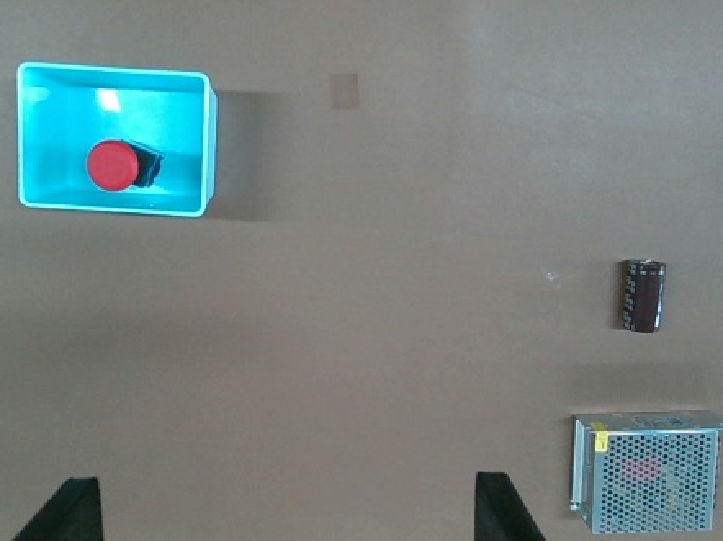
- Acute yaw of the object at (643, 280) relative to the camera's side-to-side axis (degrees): 87 degrees
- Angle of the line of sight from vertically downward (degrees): 11 degrees
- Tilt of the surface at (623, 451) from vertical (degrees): 88 degrees
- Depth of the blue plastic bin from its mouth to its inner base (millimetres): 68 millimetres
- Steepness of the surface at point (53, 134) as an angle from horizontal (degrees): 83 degrees
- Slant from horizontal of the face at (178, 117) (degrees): 1 degree
